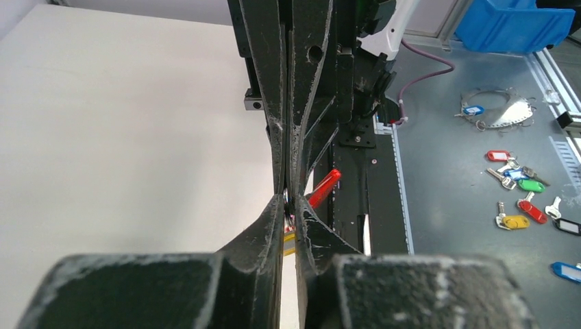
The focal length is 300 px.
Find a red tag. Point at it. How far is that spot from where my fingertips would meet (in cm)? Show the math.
Where the fingertips would meet: at (288, 201), depth ≈ 14.9 cm
Red tag: at (499, 155), depth ≈ 57.0 cm
Forward = object depth - fingertip depth = 57.0 - 14.9 = 42.1 cm
Right of the fingertips ≈ 40.6 cm
Down from the fingertips ≈ -3.7 cm
Straight-line distance = √(forward² + right² + down²) = √(42.1² + 40.6² + (-3.7)²) = 58.6 cm
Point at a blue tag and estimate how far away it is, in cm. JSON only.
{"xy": [475, 110], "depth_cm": 62.8}
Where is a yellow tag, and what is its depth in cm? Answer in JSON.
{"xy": [515, 222], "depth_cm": 49.4}
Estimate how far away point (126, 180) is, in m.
0.487
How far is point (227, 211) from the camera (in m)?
0.474
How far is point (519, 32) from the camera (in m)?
0.708
